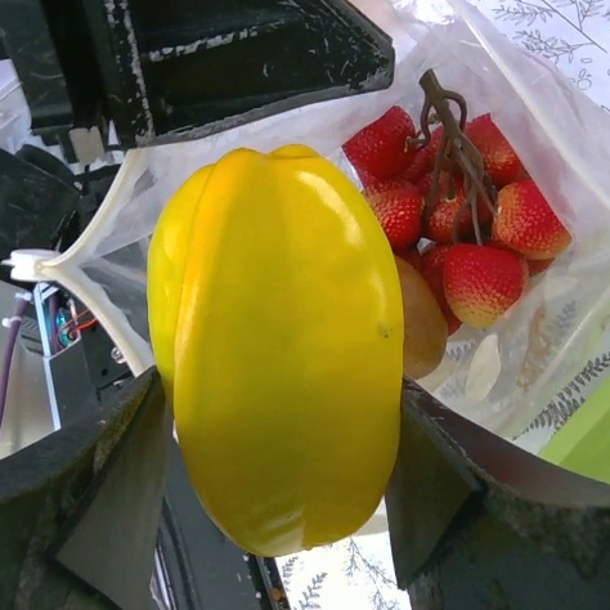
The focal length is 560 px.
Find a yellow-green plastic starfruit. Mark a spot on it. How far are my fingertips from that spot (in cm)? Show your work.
Where the fingertips would meet: pixel (273, 376), depth ~ 14.9 cm
Yellow-green plastic starfruit: pixel (273, 282), depth ~ 10.7 cm
Ahead = object depth - fingertip depth = 10.7 - 14.9 = -4.2 cm
Right of the fingertips ~ 0.0 cm
Down from the fingertips ~ -2.3 cm
Total distance = sqrt(ahead**2 + right**2 + down**2) = sqrt((-4.2)**2 + 0.0**2 + (-2.3)**2) = 4.8 cm
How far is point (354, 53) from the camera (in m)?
0.163
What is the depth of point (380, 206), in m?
0.277
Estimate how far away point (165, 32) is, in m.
0.149
